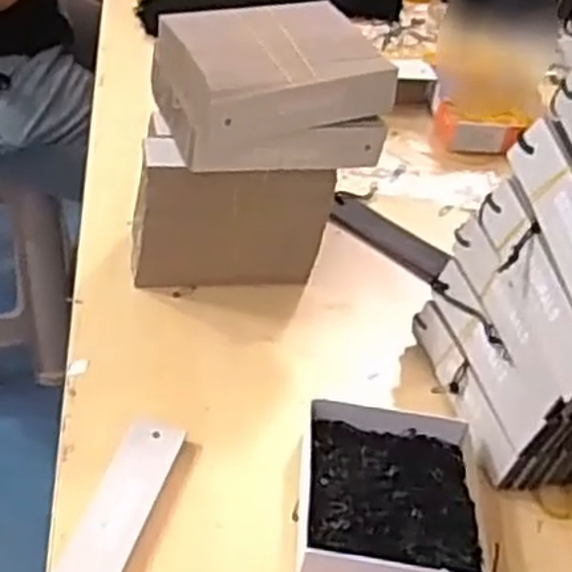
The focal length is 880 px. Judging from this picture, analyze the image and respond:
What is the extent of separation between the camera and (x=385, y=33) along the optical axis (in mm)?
951

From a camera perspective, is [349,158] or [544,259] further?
[349,158]

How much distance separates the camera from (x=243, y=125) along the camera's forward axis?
0.527 m

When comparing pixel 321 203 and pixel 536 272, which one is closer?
pixel 536 272

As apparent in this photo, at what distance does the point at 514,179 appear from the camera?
1.628 feet

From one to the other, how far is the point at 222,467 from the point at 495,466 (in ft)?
0.525

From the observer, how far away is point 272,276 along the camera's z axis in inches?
24.90

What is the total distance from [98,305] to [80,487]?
0.147 m

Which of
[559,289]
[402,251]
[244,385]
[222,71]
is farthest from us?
[402,251]

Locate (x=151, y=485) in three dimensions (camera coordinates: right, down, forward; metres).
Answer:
(-0.074, 0.110, 0.491)

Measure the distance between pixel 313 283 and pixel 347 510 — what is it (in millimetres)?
200

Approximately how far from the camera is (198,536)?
0.481m

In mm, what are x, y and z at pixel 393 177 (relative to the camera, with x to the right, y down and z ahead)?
(91, -93, 756)

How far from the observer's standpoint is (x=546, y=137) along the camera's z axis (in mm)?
479

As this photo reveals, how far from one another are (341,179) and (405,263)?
0.108m

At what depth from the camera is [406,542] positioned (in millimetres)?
481

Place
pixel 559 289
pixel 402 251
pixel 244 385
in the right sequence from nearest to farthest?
pixel 559 289 < pixel 244 385 < pixel 402 251

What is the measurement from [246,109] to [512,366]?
0.214 metres

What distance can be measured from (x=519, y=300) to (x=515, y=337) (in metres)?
0.024

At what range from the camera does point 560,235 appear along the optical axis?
46.4cm

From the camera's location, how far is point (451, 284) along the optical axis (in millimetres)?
568

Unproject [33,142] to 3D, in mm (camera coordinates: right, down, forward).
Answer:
(-312, -177, 1070)
